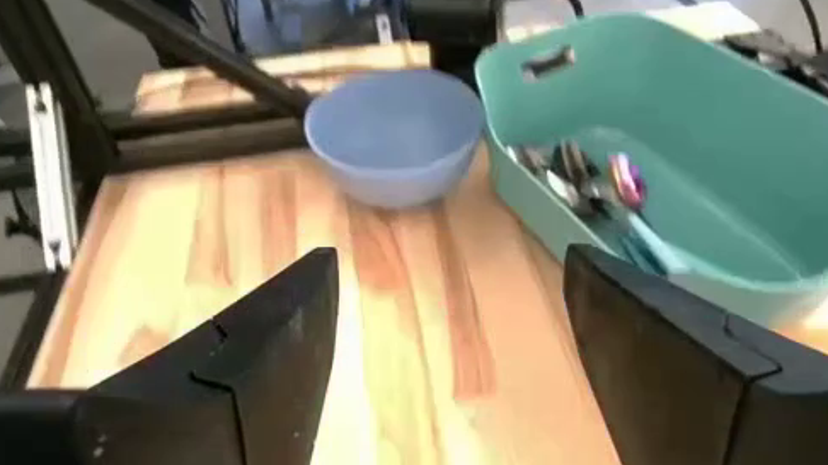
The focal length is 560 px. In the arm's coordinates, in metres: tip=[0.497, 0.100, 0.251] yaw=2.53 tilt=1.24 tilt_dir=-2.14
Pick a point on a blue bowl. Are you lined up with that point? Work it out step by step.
Blue bowl: at (392, 128)
Going straight down, the gripper lands: below the picture
Error right in the picture: about -0.053 m
Error up in the picture: about 0.362 m
Picture right, in the arm's axes = (cos(yaw), sin(yaw)) = (cos(2.53), sin(2.53)) = (-0.819, 0.574)
Picture up, in the arm's axes = (-sin(yaw), cos(yaw)) = (-0.574, -0.819)
Move = error right * picture right + error up * picture up = -0.053 * (-0.819, 0.574) + 0.362 * (-0.574, -0.819) = (-0.164, -0.327) m
New position = tip + move = (0.497, 0.100) + (-0.164, -0.327) = (0.333, -0.227) m
Length of the move = sqrt((-0.164)^2 + (-0.327)^2) = 0.366 m
Lined up (within 0.02 m)? 0.366 >= 0.02, so no
